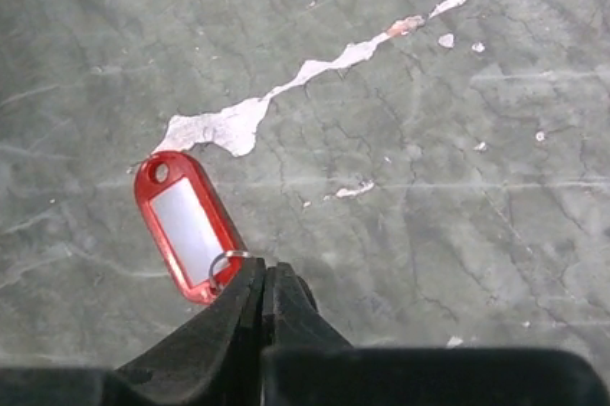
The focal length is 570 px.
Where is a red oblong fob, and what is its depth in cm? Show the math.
Pixel: (190, 228)
Opposite edges: (154, 154), (210, 266)
Span in pixels = √((210 − 154)² + (266 − 154)²) = 125 px
True span ≈ 3.8 cm
Distance from the camera = focal length × true span / span in pixels = 570 × 3.8 / 125 = 17.3 cm
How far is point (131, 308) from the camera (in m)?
0.17
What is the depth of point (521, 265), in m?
0.14
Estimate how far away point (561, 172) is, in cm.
14.5
